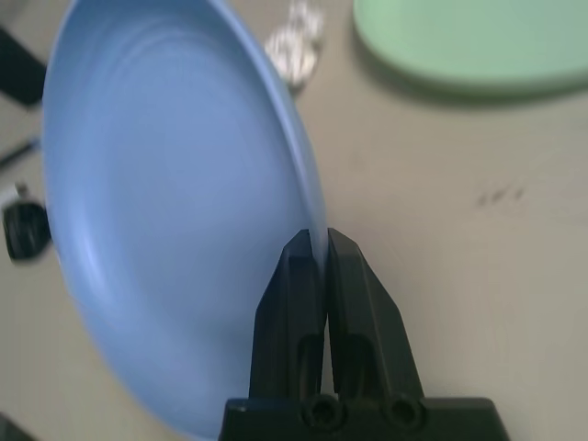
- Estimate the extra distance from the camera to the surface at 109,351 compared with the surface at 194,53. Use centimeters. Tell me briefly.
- by 5.1 centimeters
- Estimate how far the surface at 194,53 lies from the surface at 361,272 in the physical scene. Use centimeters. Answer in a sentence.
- It's about 10.9 centimeters.
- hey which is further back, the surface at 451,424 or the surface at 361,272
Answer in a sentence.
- The surface at 361,272 is farther.
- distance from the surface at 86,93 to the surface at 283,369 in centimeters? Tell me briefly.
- approx 18.0 centimeters
